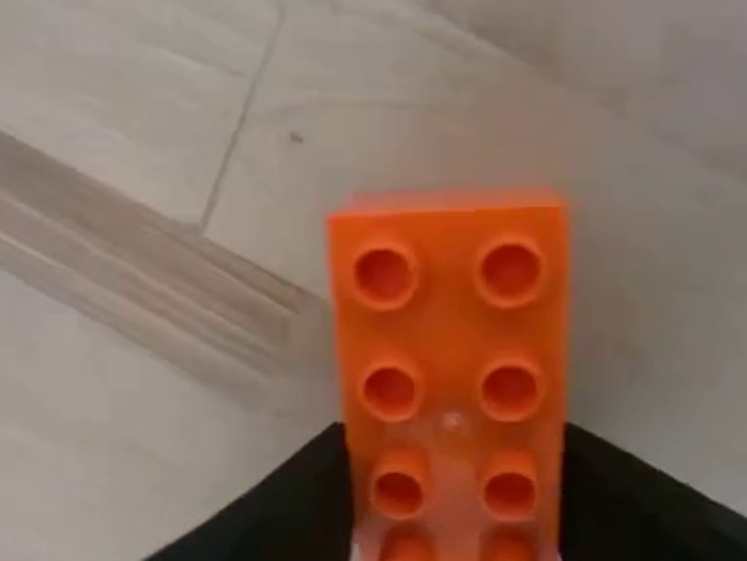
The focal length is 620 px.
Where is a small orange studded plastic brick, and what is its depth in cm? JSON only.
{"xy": [449, 261], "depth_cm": 8.1}
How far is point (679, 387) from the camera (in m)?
0.101
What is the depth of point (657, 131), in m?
0.089
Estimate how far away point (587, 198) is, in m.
0.093
